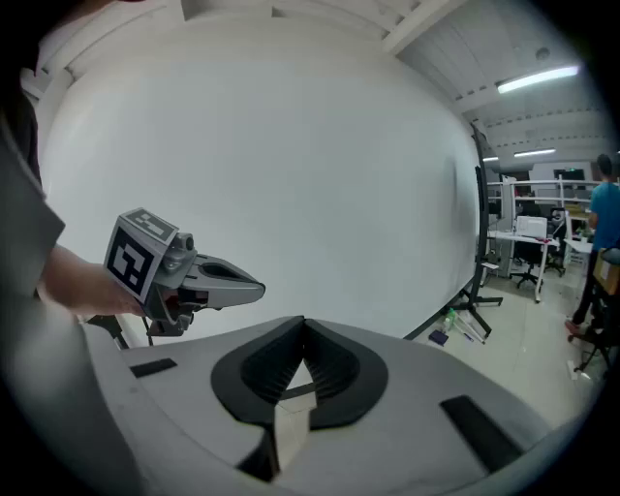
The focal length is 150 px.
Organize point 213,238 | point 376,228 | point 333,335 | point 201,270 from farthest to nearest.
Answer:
point 376,228
point 213,238
point 201,270
point 333,335

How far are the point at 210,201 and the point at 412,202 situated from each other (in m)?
0.560

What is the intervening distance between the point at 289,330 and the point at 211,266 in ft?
0.498

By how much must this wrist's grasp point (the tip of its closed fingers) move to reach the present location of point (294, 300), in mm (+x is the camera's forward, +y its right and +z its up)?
(249, -33, -82)

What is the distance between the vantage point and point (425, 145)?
14.83 inches

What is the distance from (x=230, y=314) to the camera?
0.318 meters

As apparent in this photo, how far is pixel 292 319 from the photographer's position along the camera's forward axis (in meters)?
0.096

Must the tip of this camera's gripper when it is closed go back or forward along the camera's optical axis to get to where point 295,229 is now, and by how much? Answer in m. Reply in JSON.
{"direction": "forward", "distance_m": 0.221}

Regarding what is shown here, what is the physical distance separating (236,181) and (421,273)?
66.0 cm

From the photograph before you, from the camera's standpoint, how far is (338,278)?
0.379m

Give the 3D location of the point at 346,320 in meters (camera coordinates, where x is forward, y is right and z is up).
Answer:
(0.411, 0.111, -0.221)

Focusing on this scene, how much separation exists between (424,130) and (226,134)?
2.090 ft

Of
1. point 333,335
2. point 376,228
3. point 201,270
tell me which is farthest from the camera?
point 376,228

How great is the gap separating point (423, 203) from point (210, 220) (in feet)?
2.072

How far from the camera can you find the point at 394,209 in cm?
39.1

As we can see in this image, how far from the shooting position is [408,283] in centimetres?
46.0

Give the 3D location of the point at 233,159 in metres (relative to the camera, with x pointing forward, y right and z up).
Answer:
(0.266, -0.162, 0.189)

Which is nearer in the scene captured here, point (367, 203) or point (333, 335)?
point (333, 335)

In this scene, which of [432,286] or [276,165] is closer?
[276,165]

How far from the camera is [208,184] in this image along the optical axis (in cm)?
26.4

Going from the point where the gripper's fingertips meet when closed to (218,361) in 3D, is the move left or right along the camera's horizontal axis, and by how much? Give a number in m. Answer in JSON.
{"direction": "left", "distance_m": 0.031}

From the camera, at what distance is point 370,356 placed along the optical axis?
0.170 ft

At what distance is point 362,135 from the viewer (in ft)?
1.053

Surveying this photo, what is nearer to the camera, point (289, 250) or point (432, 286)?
point (289, 250)

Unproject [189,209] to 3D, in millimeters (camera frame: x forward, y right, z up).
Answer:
(262, -263, 82)

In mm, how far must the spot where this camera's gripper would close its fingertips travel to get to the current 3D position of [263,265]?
237

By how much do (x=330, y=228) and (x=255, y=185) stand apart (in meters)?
0.197
